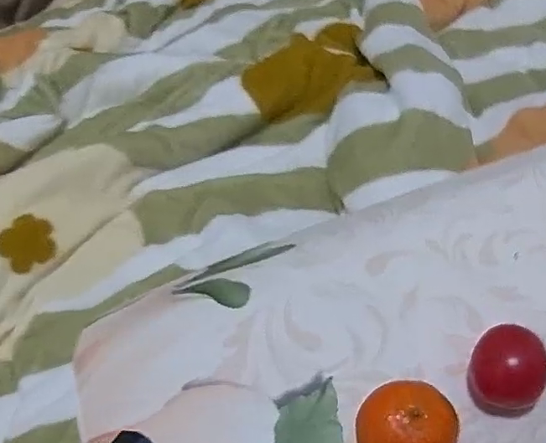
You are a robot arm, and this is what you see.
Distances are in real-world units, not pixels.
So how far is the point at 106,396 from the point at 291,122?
45 centimetres.
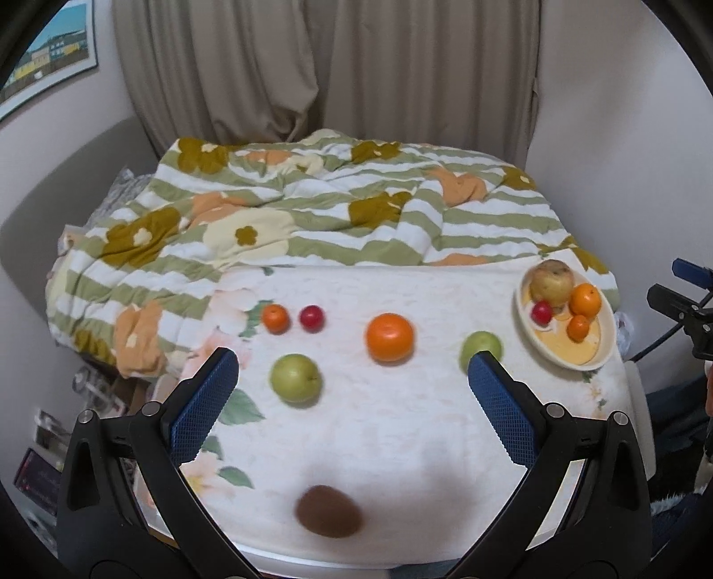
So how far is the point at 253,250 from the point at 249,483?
61 centimetres.
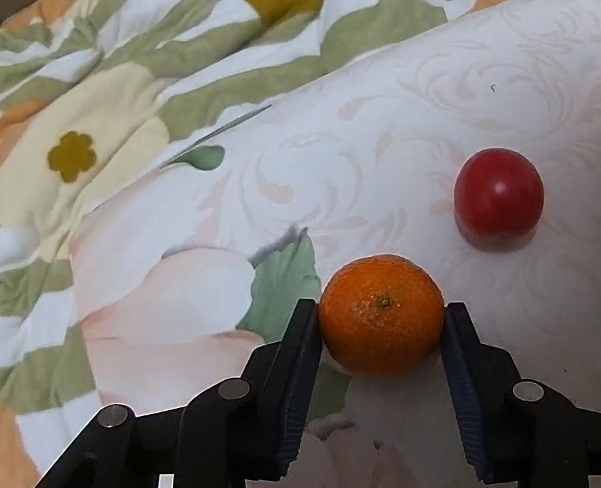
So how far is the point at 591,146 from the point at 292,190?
13 centimetres.
